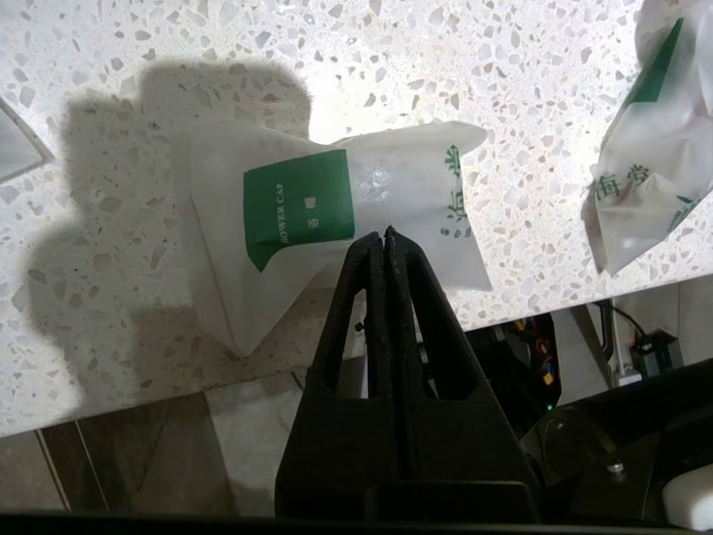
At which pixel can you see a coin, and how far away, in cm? I don't see any coin in this image.
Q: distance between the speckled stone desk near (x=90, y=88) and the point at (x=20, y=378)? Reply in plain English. roughly 9.1 cm
